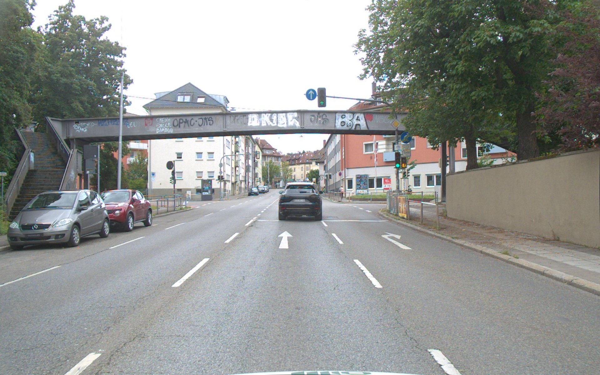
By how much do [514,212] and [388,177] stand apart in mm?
45113

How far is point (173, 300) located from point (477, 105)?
13379 mm

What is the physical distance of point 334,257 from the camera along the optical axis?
11.0 meters

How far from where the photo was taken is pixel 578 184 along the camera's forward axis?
11.8m

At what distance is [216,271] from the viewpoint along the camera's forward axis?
9093mm

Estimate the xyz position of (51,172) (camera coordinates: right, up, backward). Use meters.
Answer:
(-13.03, 0.60, -25.91)

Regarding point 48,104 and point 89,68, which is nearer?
point 48,104

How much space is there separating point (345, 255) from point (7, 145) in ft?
63.7

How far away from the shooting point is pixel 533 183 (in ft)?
46.0

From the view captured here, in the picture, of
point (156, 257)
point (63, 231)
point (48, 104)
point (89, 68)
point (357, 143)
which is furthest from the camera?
point (357, 143)

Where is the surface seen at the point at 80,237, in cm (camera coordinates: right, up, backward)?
(-651, -147, -1462)

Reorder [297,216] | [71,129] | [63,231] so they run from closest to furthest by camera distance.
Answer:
[63,231] → [297,216] → [71,129]

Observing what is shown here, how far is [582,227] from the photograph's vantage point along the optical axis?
463 inches

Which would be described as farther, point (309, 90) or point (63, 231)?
point (309, 90)

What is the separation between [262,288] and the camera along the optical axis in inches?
299

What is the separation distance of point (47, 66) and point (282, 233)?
25.8 metres

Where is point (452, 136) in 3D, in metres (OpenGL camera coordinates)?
(6.82, 2.11, -23.32)

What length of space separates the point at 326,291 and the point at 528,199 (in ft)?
30.1

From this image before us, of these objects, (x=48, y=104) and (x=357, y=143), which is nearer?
(x=48, y=104)

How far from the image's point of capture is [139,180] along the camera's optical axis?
251 ft

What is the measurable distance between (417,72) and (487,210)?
5.18m

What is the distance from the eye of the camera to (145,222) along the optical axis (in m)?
21.5

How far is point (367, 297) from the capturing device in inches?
279
